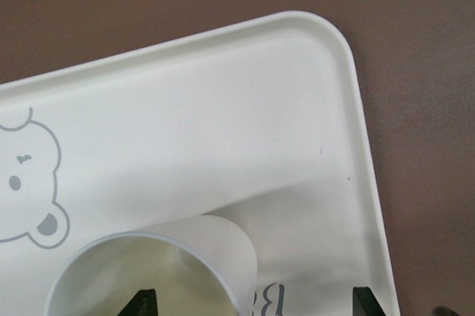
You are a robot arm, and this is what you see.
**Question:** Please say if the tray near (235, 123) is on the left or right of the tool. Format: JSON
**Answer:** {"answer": "left"}

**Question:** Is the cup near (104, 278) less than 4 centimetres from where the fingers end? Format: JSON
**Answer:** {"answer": false}

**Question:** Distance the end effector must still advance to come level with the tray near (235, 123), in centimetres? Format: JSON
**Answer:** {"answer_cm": 3.9}

